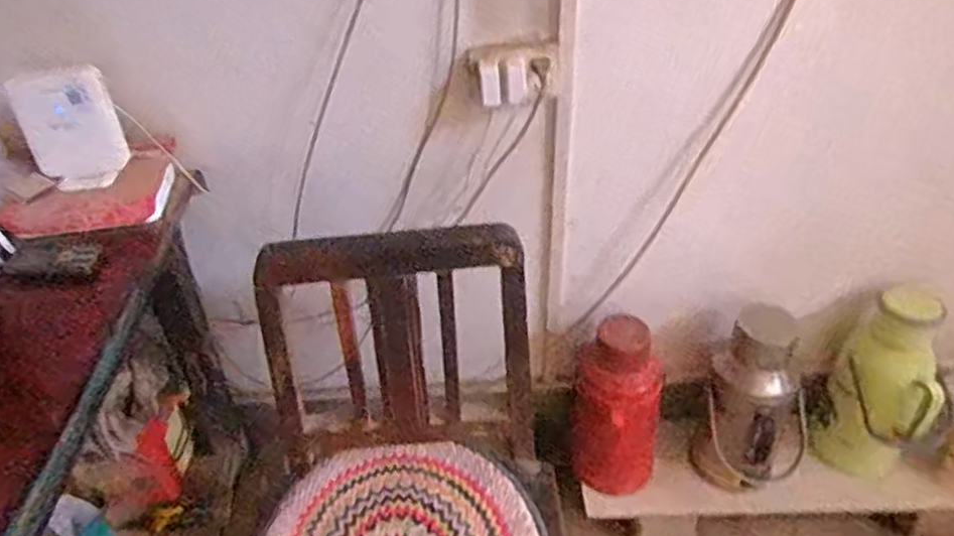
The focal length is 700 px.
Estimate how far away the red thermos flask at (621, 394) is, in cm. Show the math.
Edge pixels: (625, 313), (607, 495)
Physical size ≈ 36.4 cm
Apparent size = √((625 − 607)² + (495 − 313)²) = 183 px
Distance = focal length × physical size / apparent size = 700 × 36.4 / 183 = 139.2 cm
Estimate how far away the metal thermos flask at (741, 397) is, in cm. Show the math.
Edge pixels: (780, 307), (738, 491)
Physical size ≈ 36.2 cm
Apparent size = √((780 − 738)² + (491 − 307)²) = 189 px
Distance = focal length × physical size / apparent size = 700 × 36.2 / 189 = 134.1 cm
